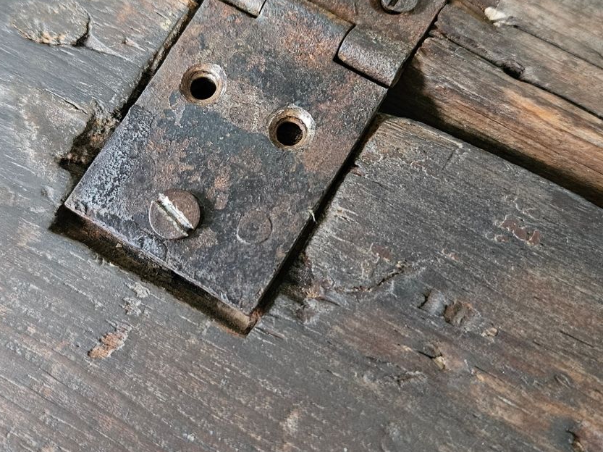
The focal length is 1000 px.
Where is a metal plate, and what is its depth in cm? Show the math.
Position in the image: (232, 147)
Edge pixels: (153, 257), (326, 15)
Span in pixels = √((326 − 153)² + (257 − 15)²) = 297 px
True span ≈ 4.9 cm
Depth = focal length × true span / span in pixels = 1000 × 4.9 / 297 = 16.5 cm
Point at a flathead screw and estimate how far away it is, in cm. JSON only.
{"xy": [174, 214], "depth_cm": 16.2}
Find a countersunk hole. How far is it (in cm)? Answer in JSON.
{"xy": [203, 83], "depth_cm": 17.4}
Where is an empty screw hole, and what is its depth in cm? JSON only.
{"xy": [291, 128], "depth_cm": 17.1}
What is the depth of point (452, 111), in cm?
17.2
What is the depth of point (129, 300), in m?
0.16
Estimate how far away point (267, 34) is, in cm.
17.2
